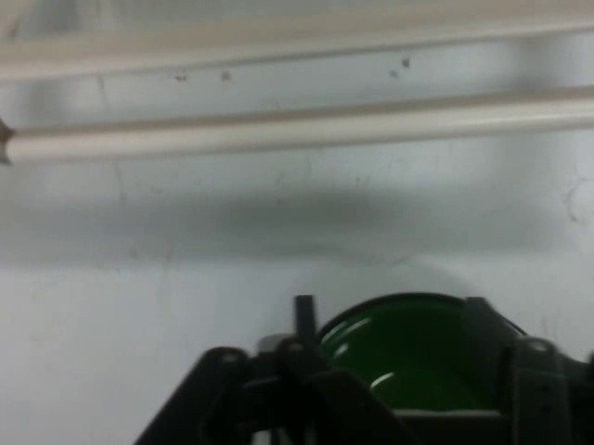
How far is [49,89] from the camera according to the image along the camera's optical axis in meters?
0.405

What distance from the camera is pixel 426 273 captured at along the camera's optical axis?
0.360 metres

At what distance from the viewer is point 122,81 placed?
0.399m

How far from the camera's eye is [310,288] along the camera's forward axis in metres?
0.370

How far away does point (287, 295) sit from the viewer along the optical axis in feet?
1.219

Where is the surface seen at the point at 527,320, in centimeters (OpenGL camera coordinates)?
(14.1, -6.1, -34.7)

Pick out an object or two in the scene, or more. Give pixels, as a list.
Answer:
- green bowl (408,348)

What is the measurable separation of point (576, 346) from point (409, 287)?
0.338 ft

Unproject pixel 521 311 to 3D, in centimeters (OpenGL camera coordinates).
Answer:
(13.7, -5.6, -34.8)

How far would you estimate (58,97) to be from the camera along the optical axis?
0.404m

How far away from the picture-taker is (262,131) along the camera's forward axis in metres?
0.263

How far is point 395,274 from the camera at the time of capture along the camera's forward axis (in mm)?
363
